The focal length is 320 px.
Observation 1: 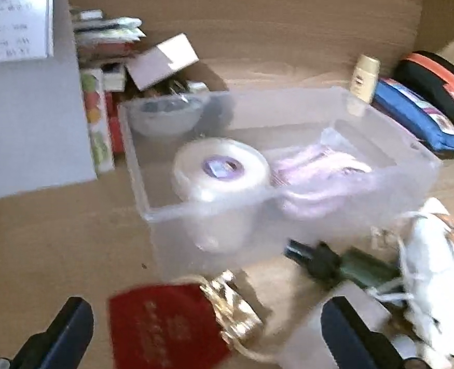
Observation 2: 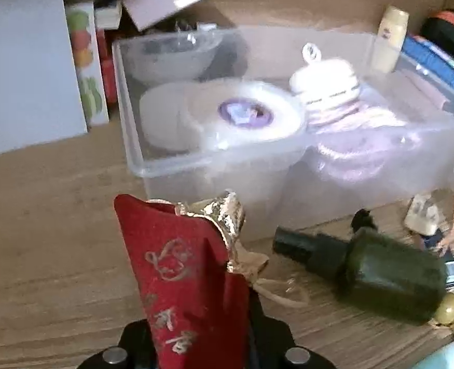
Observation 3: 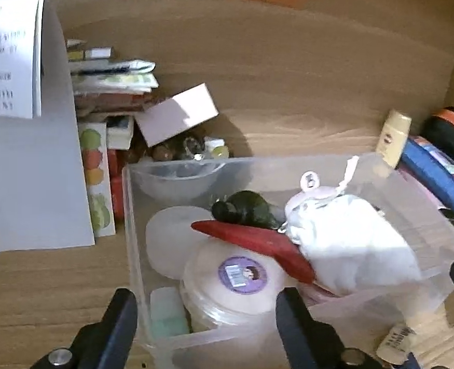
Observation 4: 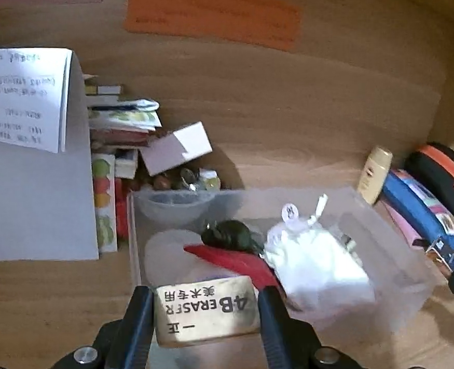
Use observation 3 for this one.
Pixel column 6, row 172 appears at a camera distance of 208 mm.
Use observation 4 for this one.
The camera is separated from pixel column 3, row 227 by 255 mm.
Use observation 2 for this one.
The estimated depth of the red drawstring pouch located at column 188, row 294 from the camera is 82 mm.
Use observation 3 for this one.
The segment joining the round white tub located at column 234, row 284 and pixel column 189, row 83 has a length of 248 mm.
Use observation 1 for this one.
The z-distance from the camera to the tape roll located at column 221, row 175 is 215 mm.
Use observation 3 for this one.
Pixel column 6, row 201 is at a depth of 220 mm.
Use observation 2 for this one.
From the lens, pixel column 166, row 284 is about 84 mm away.
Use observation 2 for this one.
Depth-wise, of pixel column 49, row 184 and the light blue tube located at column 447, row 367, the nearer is the light blue tube located at column 447, row 367.
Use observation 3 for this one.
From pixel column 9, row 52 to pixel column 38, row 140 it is 87 mm.
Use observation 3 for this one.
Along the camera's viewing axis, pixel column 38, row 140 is 204 mm out.
